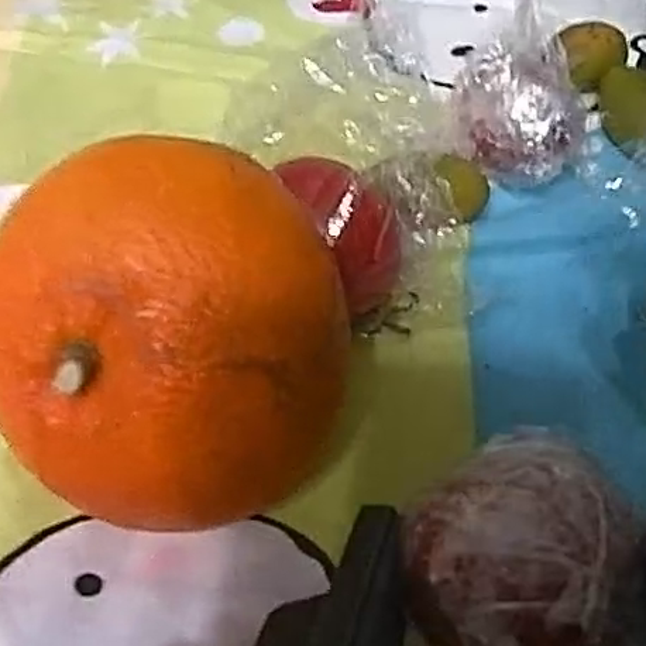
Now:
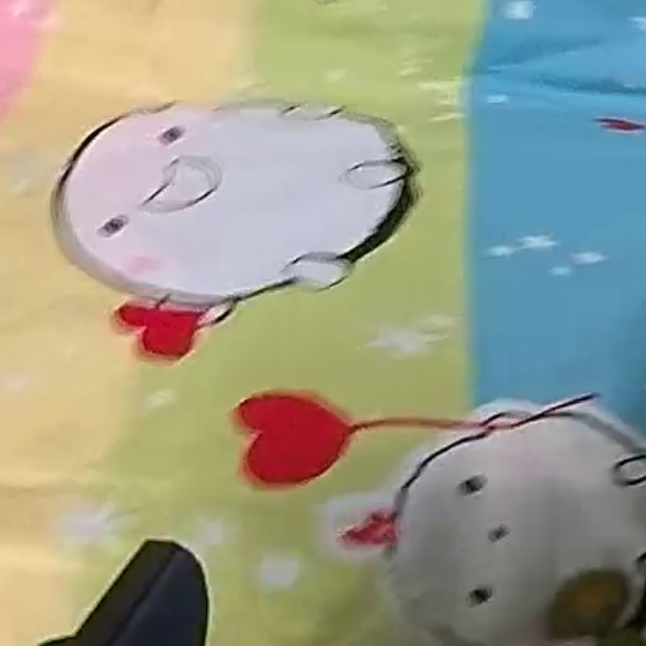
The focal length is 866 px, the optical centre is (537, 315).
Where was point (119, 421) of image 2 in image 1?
out of view
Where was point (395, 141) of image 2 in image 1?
out of view
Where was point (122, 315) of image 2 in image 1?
out of view
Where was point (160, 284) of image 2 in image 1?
out of view
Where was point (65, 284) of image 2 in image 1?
out of view
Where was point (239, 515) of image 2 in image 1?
out of view
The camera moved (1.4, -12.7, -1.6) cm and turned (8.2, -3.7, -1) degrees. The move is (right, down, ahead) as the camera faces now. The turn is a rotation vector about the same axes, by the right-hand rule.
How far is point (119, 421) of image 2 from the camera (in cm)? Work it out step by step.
Match in image 1: out of view, so can't triangulate
Depth ≈ 27.7 cm
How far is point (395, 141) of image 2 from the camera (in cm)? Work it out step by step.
Match in image 1: out of view, so can't triangulate
Depth ≈ 41.7 cm
